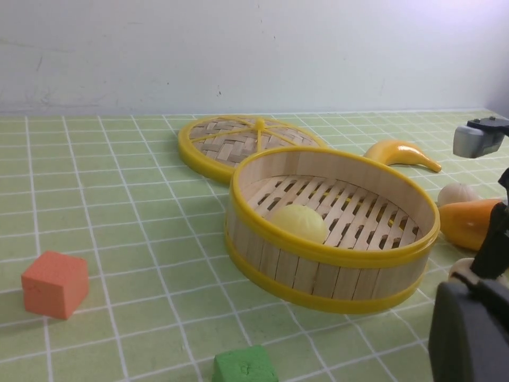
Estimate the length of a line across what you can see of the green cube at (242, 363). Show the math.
Physical span ~ 3.8 cm
Endpoints: (214, 363), (271, 363)
Span in pixels = 271 - 214 = 57 px
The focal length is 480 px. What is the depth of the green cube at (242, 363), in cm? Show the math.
Depth = focal length * physical span / span in pixels = 480 * 3.8 / 57 = 32.0 cm
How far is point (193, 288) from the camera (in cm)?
42.7
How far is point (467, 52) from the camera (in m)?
1.033
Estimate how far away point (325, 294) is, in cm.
42.2
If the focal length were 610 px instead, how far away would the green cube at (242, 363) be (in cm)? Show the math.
Depth = focal length * physical span / span in pixels = 610 * 3.8 / 57 = 40.7 cm
